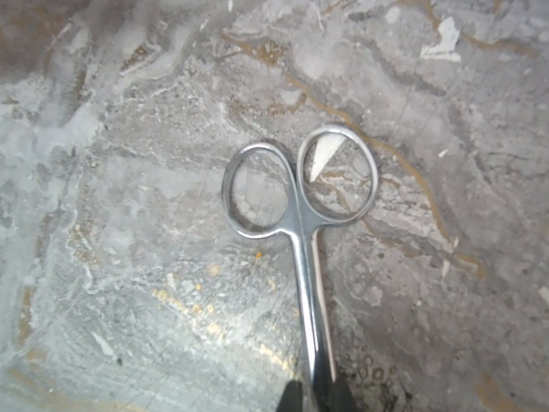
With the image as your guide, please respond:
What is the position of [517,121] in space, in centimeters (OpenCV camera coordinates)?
(7.5, -2.4, 9.0)

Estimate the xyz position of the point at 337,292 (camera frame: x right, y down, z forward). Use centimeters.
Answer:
(2.1, 2.7, 10.6)

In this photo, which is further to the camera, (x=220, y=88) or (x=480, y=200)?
(x=220, y=88)

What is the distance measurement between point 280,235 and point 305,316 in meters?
0.03

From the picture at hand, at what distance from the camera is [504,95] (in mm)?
91

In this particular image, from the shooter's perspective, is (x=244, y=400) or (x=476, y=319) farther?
(x=244, y=400)

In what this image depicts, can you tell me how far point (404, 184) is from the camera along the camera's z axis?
0.10m

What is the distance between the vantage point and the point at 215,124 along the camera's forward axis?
122 mm

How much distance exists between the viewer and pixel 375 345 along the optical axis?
0.10 metres

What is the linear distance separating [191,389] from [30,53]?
145 mm

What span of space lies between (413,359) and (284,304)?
0.150 ft

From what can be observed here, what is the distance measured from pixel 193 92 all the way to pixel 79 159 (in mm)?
55

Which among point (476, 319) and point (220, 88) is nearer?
point (476, 319)

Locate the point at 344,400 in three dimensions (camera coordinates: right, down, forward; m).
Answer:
(0.021, 0.054, 0.092)

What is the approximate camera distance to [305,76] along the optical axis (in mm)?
112

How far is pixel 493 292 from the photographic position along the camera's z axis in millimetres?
90

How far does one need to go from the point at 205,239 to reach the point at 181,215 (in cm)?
1.3

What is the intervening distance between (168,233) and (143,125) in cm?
4.0

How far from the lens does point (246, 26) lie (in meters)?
0.12

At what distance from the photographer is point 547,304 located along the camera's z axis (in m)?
0.09

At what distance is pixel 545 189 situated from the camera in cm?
8.7
